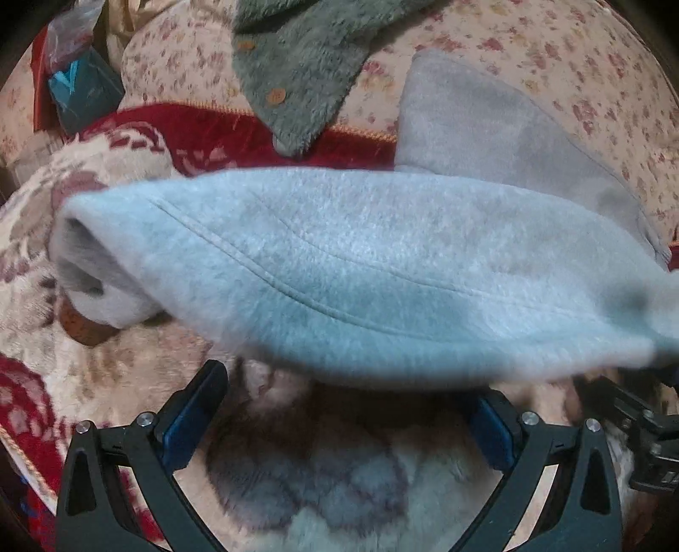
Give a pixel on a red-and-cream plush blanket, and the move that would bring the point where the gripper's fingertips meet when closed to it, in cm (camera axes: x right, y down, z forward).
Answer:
(191, 140), offset (-20.3, -23.6, 14.8)

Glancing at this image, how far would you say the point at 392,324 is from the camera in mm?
106

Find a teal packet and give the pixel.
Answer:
(80, 93)

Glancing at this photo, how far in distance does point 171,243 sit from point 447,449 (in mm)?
131

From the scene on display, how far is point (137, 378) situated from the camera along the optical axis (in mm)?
114

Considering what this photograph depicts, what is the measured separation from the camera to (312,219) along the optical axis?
14.5 centimetres

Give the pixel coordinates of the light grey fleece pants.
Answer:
[361,271]

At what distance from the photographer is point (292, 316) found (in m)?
0.09

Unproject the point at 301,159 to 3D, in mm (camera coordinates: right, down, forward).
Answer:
(-44, -154, 291)

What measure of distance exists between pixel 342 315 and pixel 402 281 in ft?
0.15

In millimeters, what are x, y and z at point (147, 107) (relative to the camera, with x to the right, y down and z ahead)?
(-318, -297, 268)

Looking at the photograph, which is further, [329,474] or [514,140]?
[514,140]

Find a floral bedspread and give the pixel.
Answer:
(551,55)

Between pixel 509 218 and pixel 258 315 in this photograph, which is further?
pixel 509 218

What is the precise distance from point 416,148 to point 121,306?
261mm

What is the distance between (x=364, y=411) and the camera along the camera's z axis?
0.10 m

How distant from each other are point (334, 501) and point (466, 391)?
6.9 centimetres

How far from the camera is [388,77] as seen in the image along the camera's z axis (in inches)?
9.91

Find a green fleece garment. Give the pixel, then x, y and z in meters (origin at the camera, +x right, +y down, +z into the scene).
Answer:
[296,63], at (-0.051, -0.278, 0.237)

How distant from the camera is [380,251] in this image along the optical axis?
0.472ft

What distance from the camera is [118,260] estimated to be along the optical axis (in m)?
0.06
